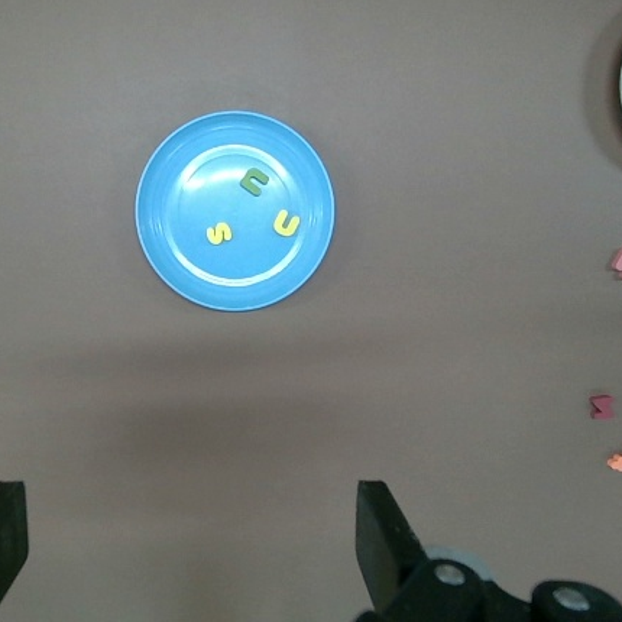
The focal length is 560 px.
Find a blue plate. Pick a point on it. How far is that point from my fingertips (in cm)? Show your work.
Where the fingertips would meet: at (193, 493), depth ~ 16.4 cm
Blue plate: at (235, 194), depth ~ 57.3 cm
Forward = object depth - fingertip depth = 57.3 - 16.4 = 40.9 cm
Right of the fingertips ~ 1.7 cm
Down from the fingertips ~ -15.1 cm
Straight-line distance = sqrt(forward**2 + right**2 + down**2) = sqrt(40.9**2 + 1.7**2 + (-15.1)**2) = 43.6 cm
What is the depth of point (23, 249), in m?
0.58
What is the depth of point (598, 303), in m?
0.60
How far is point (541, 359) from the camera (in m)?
0.60
